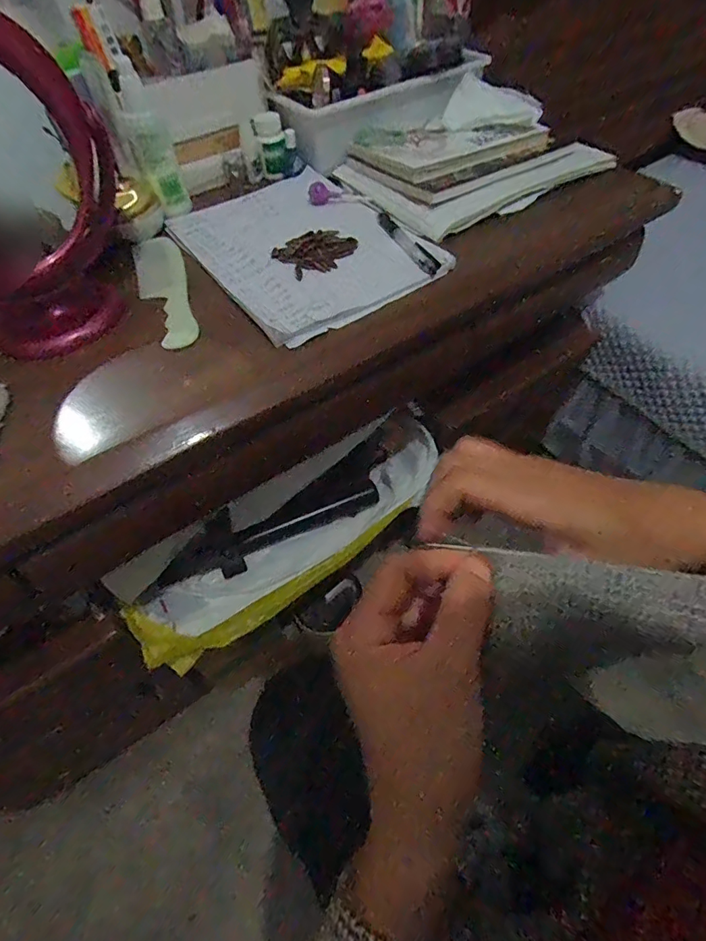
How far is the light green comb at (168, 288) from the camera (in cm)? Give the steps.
Edges: (153, 238), (178, 350)
Real size parallel to the image plane ≈ 12.0 cm
Apparent size = sqrt((178 - 153)^2 + (350 - 238)^2) = 115 px
Focal length ≈ 470 px
Depth = focal length * real size / apparent size = 470 * 12.0 / 115 = 49.0 cm
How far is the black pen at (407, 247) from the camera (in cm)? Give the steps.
Edges: (377, 213), (437, 273)
Real size parallel to the image plane ≈ 9.0 cm
Apparent size = sqrt((437 - 377)^2 + (273 - 213)^2) = 85 px
Depth = focal length * real size / apparent size = 470 * 9.0 / 85 = 49.8 cm
